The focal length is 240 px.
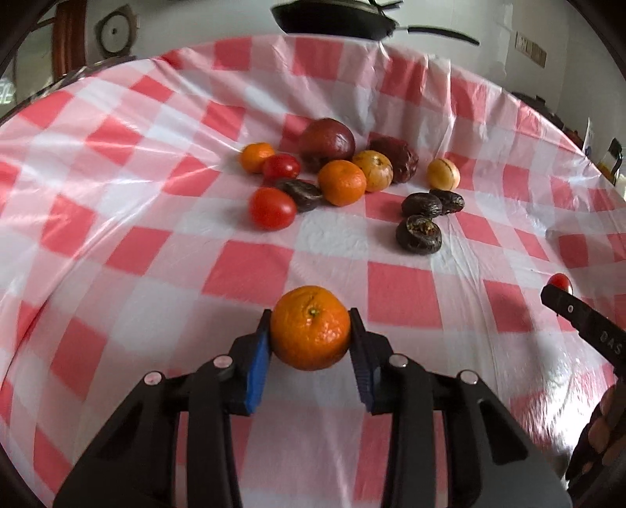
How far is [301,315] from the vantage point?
9.6 centimetres

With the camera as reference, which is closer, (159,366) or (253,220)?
(159,366)

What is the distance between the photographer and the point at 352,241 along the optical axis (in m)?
0.197

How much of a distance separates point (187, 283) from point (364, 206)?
178 millimetres

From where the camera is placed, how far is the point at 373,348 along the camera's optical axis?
0.282 feet

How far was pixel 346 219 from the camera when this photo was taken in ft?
0.714

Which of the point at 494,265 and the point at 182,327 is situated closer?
the point at 182,327

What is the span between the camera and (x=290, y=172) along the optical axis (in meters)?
0.235

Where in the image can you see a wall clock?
[114, 31]

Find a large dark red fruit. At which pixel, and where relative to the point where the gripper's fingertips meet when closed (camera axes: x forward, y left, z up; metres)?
(327, 138), offset (0.107, -0.016, 0.163)

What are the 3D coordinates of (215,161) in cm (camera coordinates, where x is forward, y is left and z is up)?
(26.5, 12.0, 11.8)

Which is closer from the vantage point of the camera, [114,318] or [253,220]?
[114,318]

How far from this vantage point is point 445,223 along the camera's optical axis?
0.231 metres

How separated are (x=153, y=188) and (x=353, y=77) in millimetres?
264

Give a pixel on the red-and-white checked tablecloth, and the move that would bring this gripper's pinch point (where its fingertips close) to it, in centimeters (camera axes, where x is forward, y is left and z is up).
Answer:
[156, 250], offset (4.3, 13.2, 4.1)

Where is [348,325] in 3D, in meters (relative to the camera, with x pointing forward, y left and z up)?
(0.104, -0.016, -0.030)

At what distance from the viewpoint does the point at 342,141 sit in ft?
0.792

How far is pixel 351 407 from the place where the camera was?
109mm

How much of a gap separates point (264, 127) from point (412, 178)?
8.10 inches

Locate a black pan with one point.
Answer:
(332, 18)

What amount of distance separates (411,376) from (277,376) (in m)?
0.077

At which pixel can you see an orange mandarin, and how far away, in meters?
[310,327], 0.094 meters
